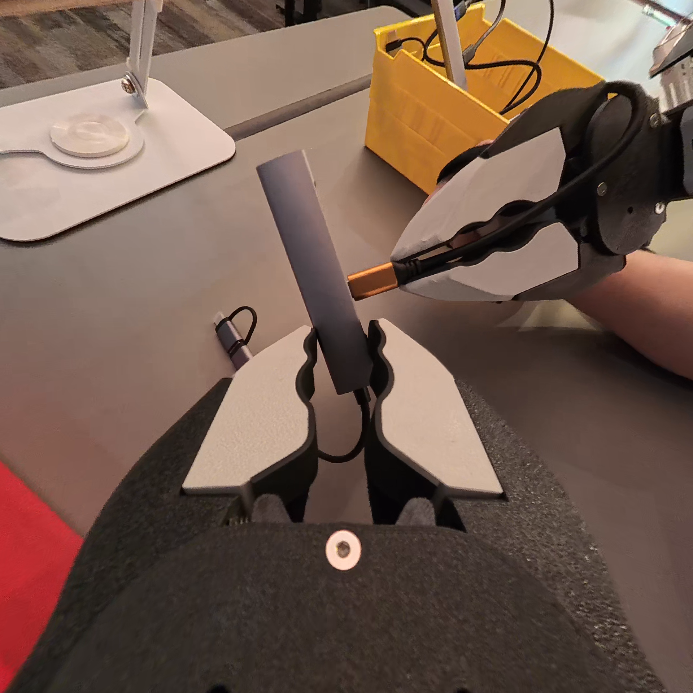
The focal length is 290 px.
depth diff the spot at (425,314) - the spot at (552,195) (inches): 5.7
depth at the spot at (640,326) (inches): 10.8
the unbranded hub at (311,262) observed depth (inches): 4.9
the spot at (80,488) or the spot at (458,11) farther away: spot at (458,11)
sensor-to-spot at (105,239) distance (inches): 9.6
point-to-point distance the spot at (80,488)–the unbranded hub at (311,262) (inches): 7.6
